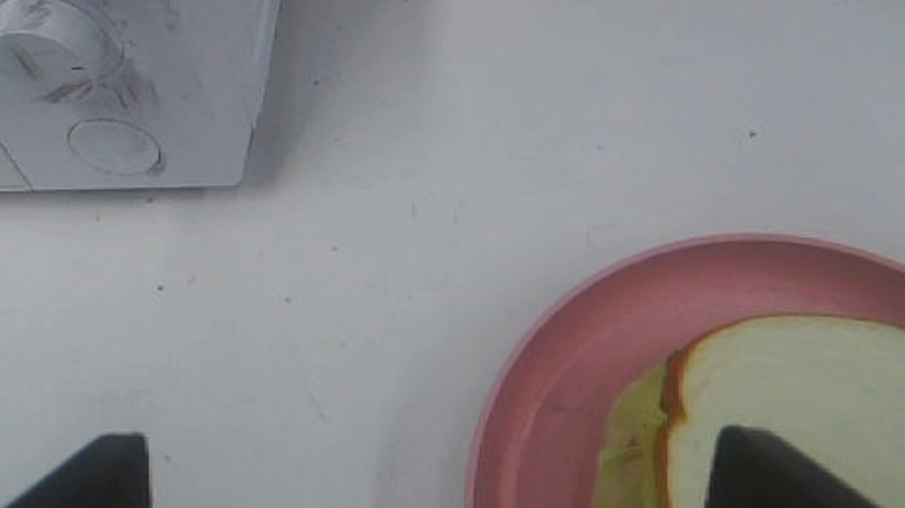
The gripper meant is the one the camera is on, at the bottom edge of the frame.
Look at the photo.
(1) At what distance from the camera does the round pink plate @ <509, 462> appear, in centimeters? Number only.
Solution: 34.4
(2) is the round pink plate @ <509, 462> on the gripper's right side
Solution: Yes
